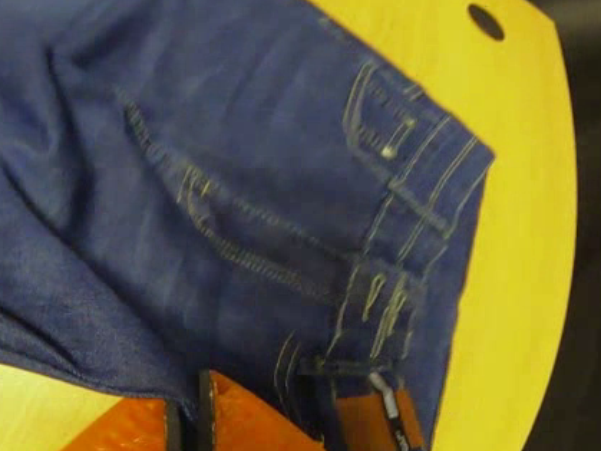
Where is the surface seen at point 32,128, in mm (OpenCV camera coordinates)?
(-138, -57, 206)

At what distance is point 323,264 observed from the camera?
0.863 feet

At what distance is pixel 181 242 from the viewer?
234 mm

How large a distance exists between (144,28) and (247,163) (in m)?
0.117

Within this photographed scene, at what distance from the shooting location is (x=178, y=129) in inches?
9.90

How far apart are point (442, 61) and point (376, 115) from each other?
0.126 m

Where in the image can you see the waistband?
(402, 239)

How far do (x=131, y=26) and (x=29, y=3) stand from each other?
0.232ft

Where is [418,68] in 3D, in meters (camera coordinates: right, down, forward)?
(0.103, -0.142, 0.354)

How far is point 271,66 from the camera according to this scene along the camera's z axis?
0.920 feet

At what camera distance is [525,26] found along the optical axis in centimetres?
48.5

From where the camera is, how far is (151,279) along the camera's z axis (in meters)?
0.220

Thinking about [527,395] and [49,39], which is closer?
[49,39]

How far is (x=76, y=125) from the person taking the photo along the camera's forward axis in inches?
8.70

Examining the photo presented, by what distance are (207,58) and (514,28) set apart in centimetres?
40.9

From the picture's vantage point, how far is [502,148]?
37.2cm
